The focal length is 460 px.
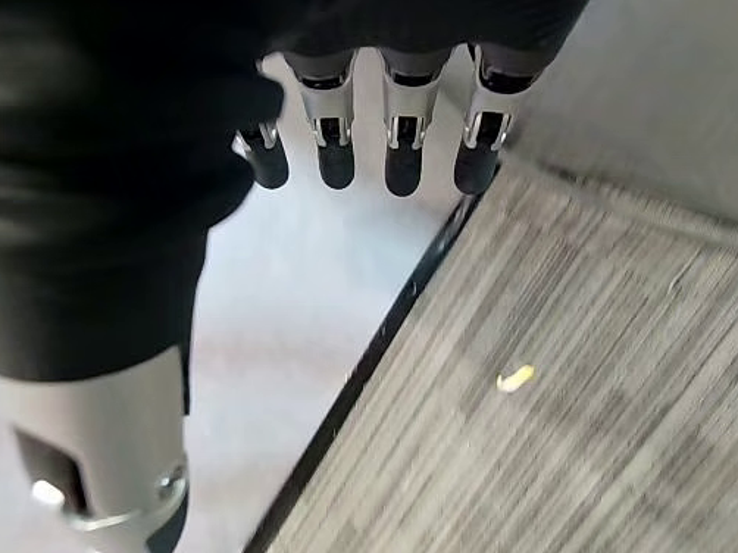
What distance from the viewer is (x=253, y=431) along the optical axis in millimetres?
865

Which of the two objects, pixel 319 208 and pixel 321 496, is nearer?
pixel 319 208

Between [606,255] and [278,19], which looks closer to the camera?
[278,19]

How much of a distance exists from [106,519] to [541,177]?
797mm

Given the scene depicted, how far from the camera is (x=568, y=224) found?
72.2 cm

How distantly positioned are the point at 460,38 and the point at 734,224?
23.68 inches

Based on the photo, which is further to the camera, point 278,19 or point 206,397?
point 206,397

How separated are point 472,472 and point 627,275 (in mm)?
379

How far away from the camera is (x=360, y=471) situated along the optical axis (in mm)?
913

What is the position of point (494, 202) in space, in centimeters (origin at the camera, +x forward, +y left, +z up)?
(83.6, -22.5, 13.2)

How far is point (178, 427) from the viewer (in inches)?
3.23

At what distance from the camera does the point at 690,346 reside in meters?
0.56

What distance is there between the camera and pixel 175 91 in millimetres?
56

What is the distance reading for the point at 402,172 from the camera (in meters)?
0.18

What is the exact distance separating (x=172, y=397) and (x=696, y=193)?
1.942ft

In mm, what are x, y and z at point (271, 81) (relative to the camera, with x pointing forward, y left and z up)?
(73, 15, 30)

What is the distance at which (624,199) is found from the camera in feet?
2.16

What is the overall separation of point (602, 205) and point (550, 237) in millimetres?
86

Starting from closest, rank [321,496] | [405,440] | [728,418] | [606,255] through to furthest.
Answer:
[728,418], [606,255], [405,440], [321,496]

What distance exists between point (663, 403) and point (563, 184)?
13.84 inches

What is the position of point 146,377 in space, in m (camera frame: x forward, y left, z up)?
(0.071, 0.034, -0.016)

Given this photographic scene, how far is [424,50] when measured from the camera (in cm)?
8.8

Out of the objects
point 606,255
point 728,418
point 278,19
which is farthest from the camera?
point 606,255
